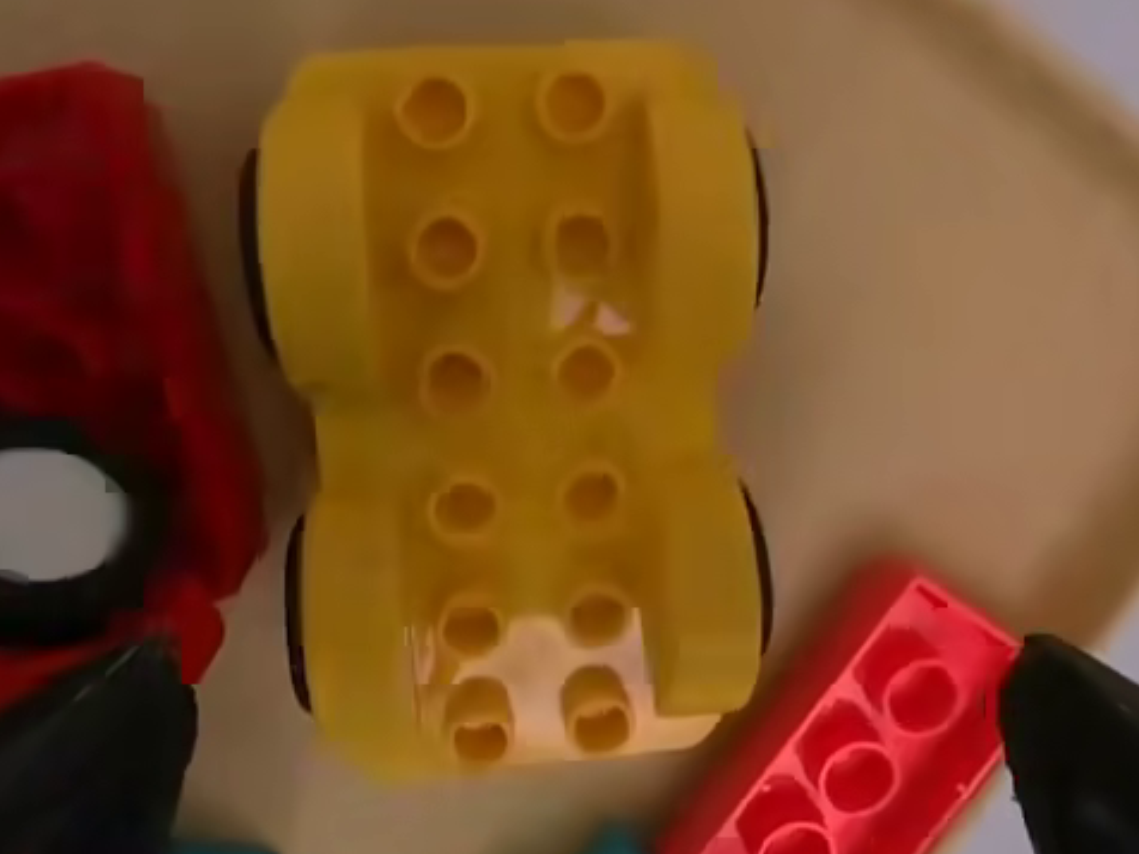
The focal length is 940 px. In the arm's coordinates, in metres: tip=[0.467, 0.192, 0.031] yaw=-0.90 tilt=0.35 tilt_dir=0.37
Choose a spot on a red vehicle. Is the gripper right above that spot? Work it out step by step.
Red vehicle: at (15, 386)
Spot straight below the gripper: (567, 588)
Offset right in the picture ≈ -0.065 m
Offset up in the picture ≈ 0.029 m
Picture right, in the arm's axes = (cos(yaw), sin(yaw)) = (cos(-0.90), sin(-0.90)) = (0.622, -0.783)
Picture up, in the arm's axes = (-sin(yaw), cos(yaw)) = (0.783, 0.622)
Move = offset right · picture right + offset up · picture up = -0.065 · (0.622, -0.783) + 0.029 · (0.783, 0.622) = (-0.018, 0.069) m
New position = tip + move = (0.467, 0.192) + (-0.018, 0.069) = (0.449, 0.261) m
Length of the move = √((-0.018)² + 0.069²) = 0.071 m
Lined up (within 0.02 m)? 0.071 ≥ 0.02, so no
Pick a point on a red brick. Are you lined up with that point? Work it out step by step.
Red brick: at (843, 747)
Spot straight below the gripper: (567, 588)
Offset right in the picture ≈ 0.044 m
Offset up in the picture ≈ -0.033 m
Picture right, in the arm's axes = (cos(yaw), sin(yaw)) = (cos(-0.90), sin(-0.90)) = (0.622, -0.783)
Picture up, in the arm's axes = (-sin(yaw), cos(yaw)) = (0.783, 0.622)
Move = offset right · picture right + offset up · picture up = 0.044 · (0.622, -0.783) + (-0.033) · (0.783, 0.622) = (0.002, -0.055) m
New position = tip + move = (0.467, 0.192) + (0.002, -0.055) = (0.469, 0.137) m
Length of the move = √(0.002² + (-0.055)²) = 0.055 m
Lined up (within 0.02 m)? 0.055 ≥ 0.02, so no
